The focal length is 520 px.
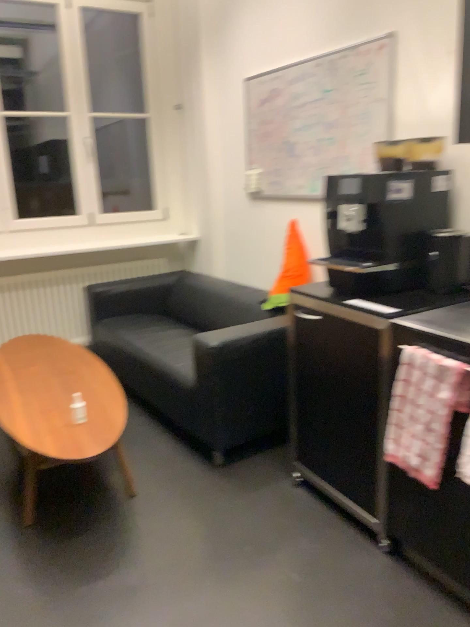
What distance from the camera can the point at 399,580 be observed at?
70.9 inches

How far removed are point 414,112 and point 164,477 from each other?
196 cm

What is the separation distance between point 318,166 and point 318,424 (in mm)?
1370

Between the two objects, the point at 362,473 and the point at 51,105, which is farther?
the point at 51,105

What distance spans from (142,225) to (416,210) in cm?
262

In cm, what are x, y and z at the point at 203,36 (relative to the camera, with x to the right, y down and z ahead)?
(-20, -176, 343)

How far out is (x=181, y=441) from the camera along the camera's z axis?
2.79 metres

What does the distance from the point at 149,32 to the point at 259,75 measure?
121cm

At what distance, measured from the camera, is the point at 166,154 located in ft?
13.4

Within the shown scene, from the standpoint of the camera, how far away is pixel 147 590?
5.86 feet

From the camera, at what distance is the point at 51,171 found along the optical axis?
12.6 ft

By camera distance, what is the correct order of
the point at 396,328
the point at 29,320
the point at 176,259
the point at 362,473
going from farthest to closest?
the point at 176,259, the point at 29,320, the point at 362,473, the point at 396,328

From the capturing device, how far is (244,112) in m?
3.23

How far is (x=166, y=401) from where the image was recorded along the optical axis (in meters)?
2.92

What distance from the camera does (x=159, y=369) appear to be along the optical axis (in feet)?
8.58

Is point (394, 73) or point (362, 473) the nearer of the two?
point (362, 473)

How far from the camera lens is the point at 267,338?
2301mm

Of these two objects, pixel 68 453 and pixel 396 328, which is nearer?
pixel 396 328

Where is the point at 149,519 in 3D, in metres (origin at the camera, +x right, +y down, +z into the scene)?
(-0.35, 0.88, 2.16)

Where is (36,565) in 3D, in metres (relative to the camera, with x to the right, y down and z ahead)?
(-0.72, 0.95, 1.92)

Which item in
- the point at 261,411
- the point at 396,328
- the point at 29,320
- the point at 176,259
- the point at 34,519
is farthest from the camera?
the point at 176,259

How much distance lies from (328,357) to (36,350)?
70.1 inches

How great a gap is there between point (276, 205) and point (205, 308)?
792 mm
